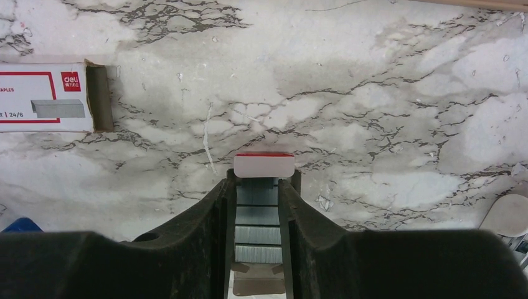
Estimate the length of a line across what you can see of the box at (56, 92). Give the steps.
Physical span ≈ 3.6 cm
Endpoints: (56, 63), (56, 131)
Apparent span = 131 - 63 = 68 px
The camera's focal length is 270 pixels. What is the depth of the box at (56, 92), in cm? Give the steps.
Depth = focal length × physical span / apparent span = 270 × 3.6 / 68 = 14.3 cm
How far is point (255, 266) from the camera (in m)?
0.177
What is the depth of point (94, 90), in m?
0.144
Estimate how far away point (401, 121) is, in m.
0.161
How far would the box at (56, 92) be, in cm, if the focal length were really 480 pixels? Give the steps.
Depth = focal length × physical span / apparent span = 480 × 3.6 / 68 = 25.4 cm
